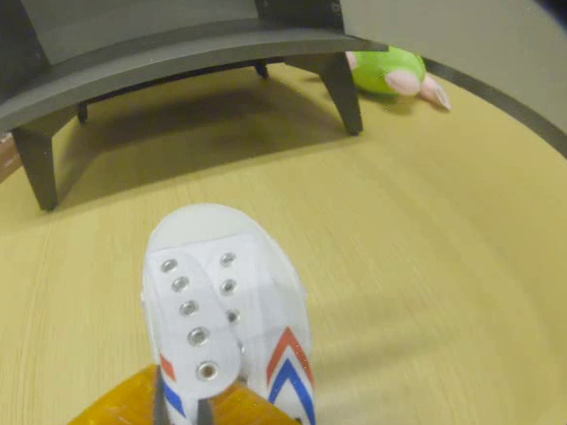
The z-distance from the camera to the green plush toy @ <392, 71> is 34.7 centimetres.
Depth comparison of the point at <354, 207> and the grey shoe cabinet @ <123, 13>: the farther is the grey shoe cabinet @ <123, 13>.
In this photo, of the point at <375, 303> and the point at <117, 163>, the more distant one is the point at <117, 163>.
